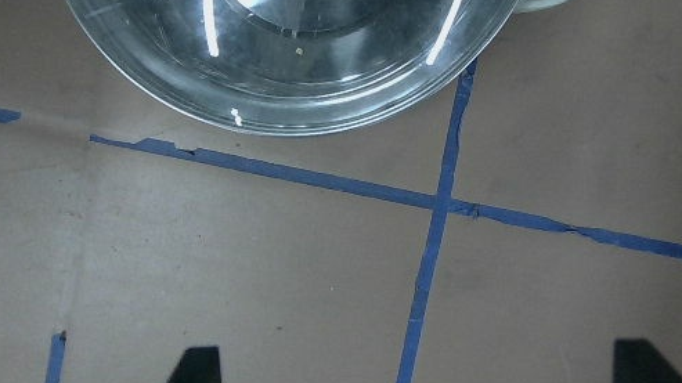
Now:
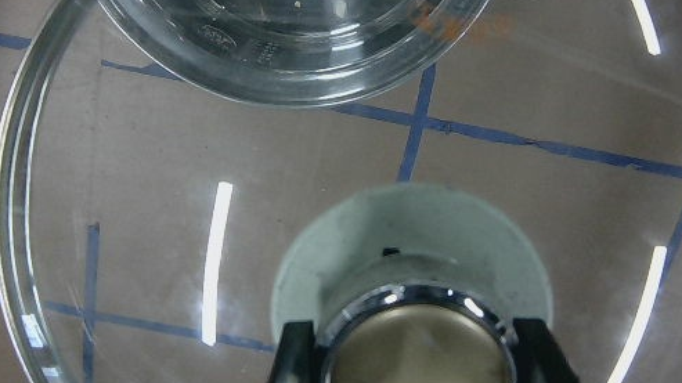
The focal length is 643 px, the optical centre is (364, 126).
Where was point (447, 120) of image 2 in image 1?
[474, 203]
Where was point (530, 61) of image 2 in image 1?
[564, 134]
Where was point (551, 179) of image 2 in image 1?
[599, 274]
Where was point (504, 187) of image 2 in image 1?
[544, 284]
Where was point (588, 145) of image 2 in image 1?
[639, 232]
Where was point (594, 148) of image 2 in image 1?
[646, 236]
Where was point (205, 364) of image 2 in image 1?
out of view
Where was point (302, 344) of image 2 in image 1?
on the gripper
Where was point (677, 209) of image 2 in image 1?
out of view
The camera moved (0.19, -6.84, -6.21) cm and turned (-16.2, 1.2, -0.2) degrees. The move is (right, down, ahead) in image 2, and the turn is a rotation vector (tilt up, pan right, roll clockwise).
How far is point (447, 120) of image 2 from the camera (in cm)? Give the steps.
In image 1: (474, 203)
Lens distortion: small
Without the rotation = (474, 203) rotated by (16.2, -1.2, 0.2) degrees = (461, 20)
Parallax in y = 20 − 120 = -100 px
Pixels from centre = 20 − 126 = -106 px
Depth = (focal length × move down − pixels from centre × move ahead) ÷ parallax = (643 × (-6.84) − (-106) × (-6.21)) ÷ (-100) = (-4398.12 − 658.26) ÷ (-100) = -5056.38 ÷ (-100) = 50.6 cm
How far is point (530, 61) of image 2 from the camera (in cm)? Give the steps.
In image 1: (564, 134)
Lens distortion: small
Without the rotation = (564, 134) rotated by (16.2, -1.2, 0.2) degrees = (557, -51)
Parallax in y = -51 − 61 = -112 px
Pixels from centre = -51 − 126 = -177 px
Depth = (focal length × move down − pixels from centre × move ahead) ÷ parallax = (643 × (-6.84) − (-177) × (-6.21)) ÷ (-112) = (-4398.12 − 1099.17) ÷ (-112) = -5497.29 ÷ (-112) = 49.1 cm
